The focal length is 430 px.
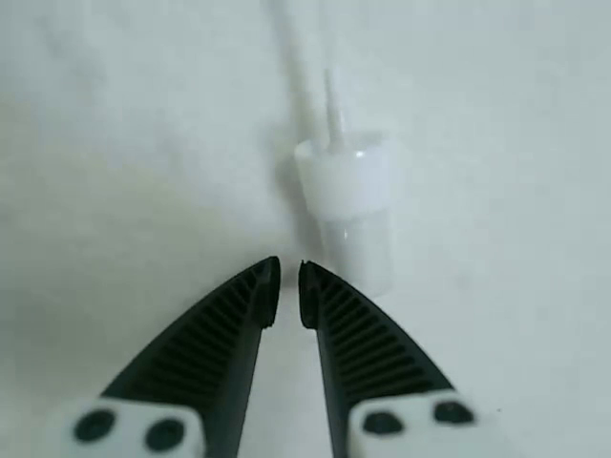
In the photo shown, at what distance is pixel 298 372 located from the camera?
159mm

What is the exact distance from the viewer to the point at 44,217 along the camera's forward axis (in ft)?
0.415

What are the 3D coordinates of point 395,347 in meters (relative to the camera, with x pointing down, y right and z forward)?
(0.027, 0.019, 0.097)

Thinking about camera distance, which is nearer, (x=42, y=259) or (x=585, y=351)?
(x=42, y=259)

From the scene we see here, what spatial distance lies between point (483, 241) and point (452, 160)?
3.5cm

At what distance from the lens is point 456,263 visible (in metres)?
0.163

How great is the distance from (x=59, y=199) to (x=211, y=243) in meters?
0.045

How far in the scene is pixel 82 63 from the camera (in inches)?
4.64

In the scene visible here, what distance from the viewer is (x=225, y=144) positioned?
0.432ft

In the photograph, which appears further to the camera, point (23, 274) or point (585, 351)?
point (585, 351)

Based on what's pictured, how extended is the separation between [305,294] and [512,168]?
9.0cm

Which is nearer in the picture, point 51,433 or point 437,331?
point 51,433

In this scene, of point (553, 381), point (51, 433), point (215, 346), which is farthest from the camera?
point (553, 381)

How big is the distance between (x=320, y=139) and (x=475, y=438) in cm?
9.4

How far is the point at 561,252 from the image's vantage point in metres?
0.170

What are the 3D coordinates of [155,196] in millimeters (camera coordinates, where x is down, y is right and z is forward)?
(-10, -48, 132)

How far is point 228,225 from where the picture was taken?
138 mm

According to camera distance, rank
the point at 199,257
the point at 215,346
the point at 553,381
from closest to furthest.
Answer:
the point at 215,346 → the point at 199,257 → the point at 553,381

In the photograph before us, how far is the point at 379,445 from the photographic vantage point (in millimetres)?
71

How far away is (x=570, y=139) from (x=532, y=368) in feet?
0.317

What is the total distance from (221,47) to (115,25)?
2.8cm

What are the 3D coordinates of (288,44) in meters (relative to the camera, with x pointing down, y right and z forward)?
(-0.054, -0.007, 0.127)

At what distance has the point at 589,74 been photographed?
0.149 meters
